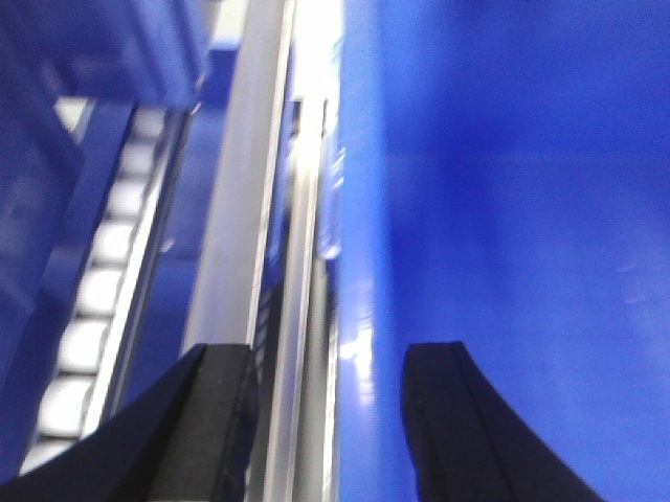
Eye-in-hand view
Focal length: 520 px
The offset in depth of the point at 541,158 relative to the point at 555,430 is 8.8cm.
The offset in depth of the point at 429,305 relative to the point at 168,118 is -11.9cm.
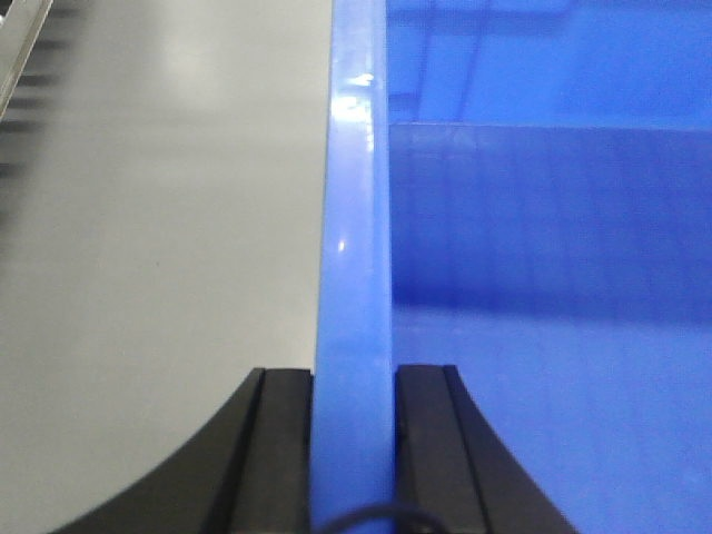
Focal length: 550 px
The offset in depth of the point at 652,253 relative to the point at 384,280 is 20.4cm.
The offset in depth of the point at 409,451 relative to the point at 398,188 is -24.9cm.
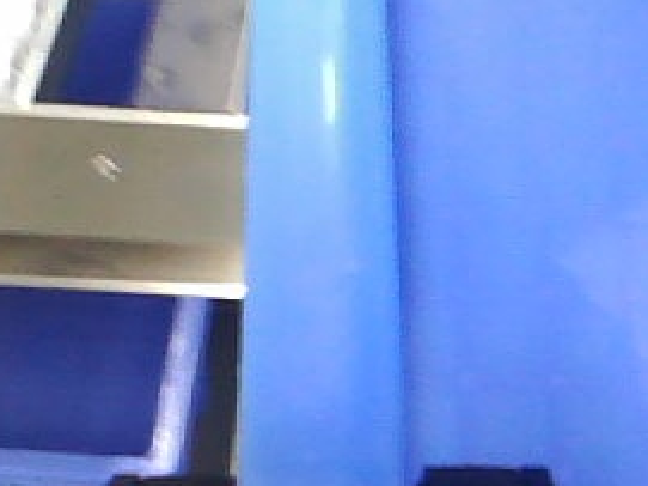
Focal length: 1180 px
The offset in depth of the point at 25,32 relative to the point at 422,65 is 16.4cm.
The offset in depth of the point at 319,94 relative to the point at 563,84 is -18.2cm.
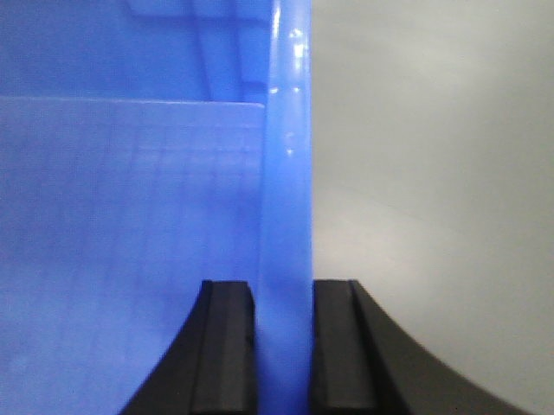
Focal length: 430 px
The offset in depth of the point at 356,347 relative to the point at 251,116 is -24.2cm.
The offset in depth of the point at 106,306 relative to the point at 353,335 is 17.4cm.
